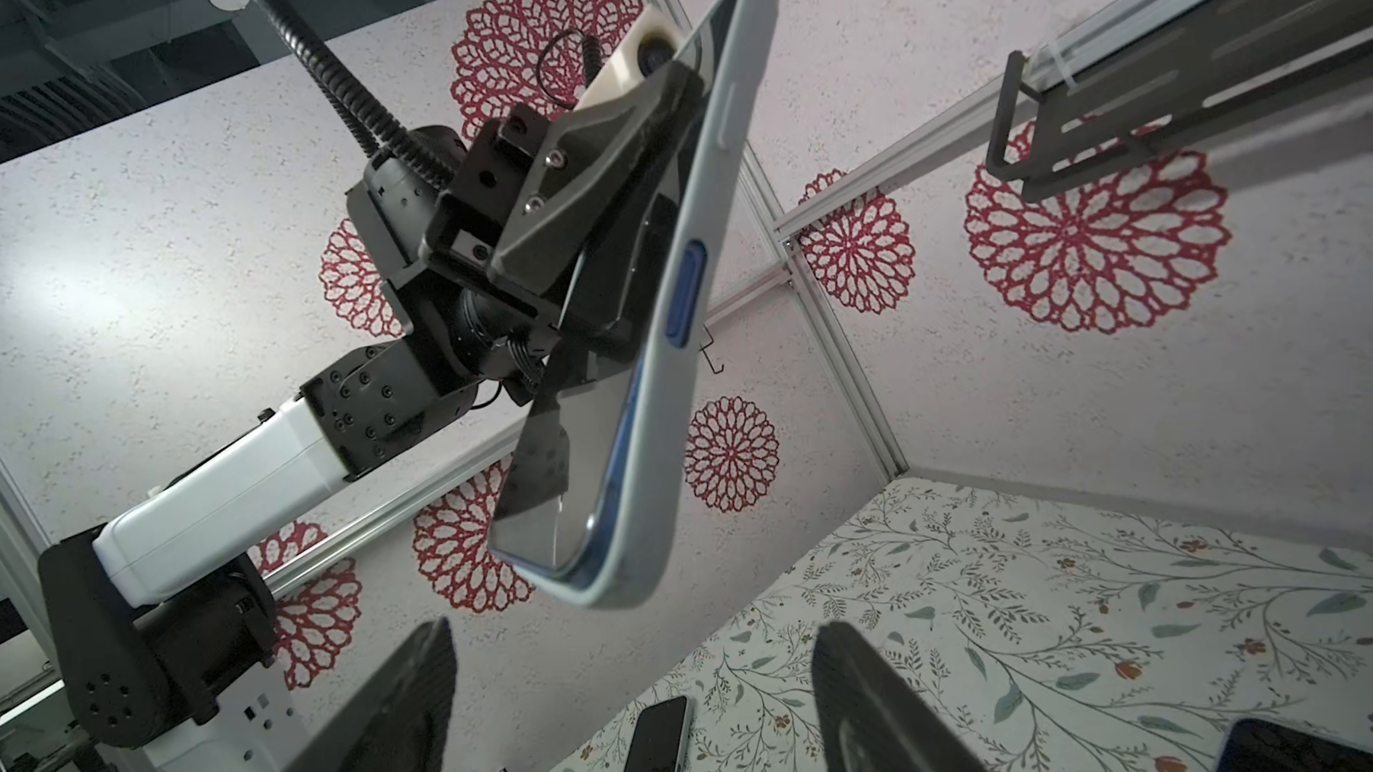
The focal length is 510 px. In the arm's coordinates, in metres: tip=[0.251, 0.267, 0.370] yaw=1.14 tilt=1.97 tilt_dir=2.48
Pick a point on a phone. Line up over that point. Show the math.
Phone: at (598, 567)
Spot straight below the gripper: below the picture
Gap right in the picture ≈ 0.005 m
Gap up in the picture ≈ -0.012 m (as if seen from straight overhead; perspective puts the point's pixel above the landing spot)
Picture right, in the arm's axes = (cos(yaw), sin(yaw)) = (cos(1.14), sin(1.14)) = (0.418, 0.909)
Picture up, in the arm's axes = (-sin(yaw), cos(yaw)) = (-0.909, 0.418)
Move = gap right · picture right + gap up · picture up = 0.005 · (0.418, 0.909) + (-0.012) · (-0.909, 0.418) = (0.013, 0.000) m
New position = tip + move = (0.251, 0.267) + (0.013, 0.000) = (0.264, 0.267) m
Length of the move = √(0.013² + 0.000²) = 0.013 m
Lined up already (within 0.02 m)? 0.013 < 0.02, so yes
